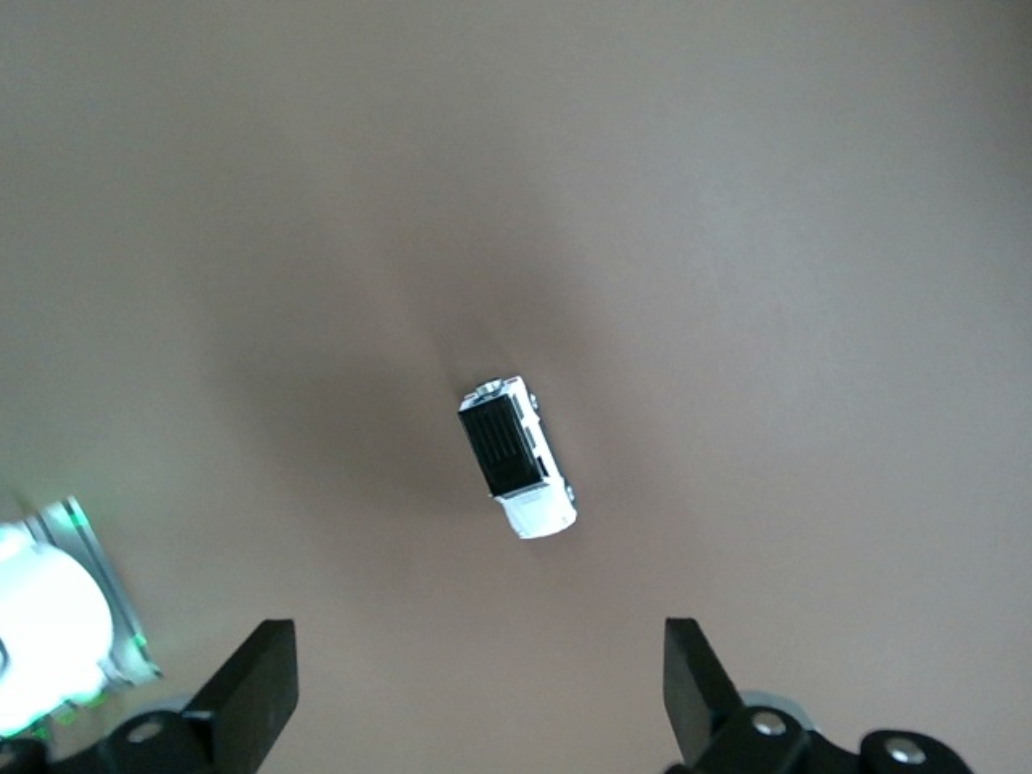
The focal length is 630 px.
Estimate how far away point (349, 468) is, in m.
0.539
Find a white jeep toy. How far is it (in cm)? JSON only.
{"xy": [500, 418], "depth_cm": 42.8}
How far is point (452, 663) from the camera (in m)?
0.559
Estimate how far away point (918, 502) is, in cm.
45.8
